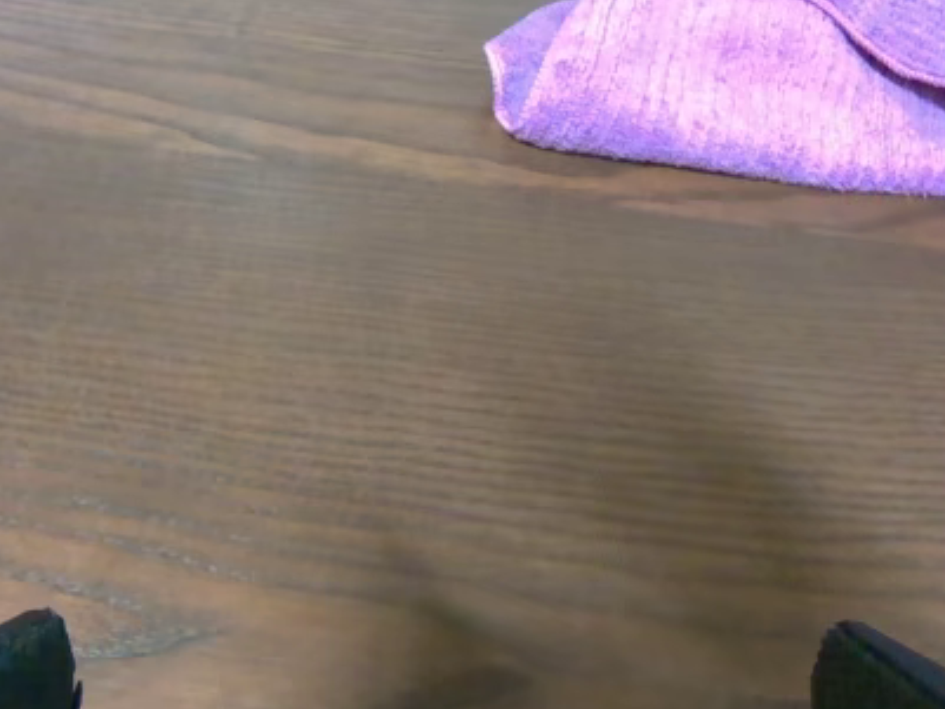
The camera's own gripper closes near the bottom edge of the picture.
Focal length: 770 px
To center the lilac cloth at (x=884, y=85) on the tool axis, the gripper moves 0.185 m to the right and 0.059 m up.
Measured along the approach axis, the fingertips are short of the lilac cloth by 0.270 m.
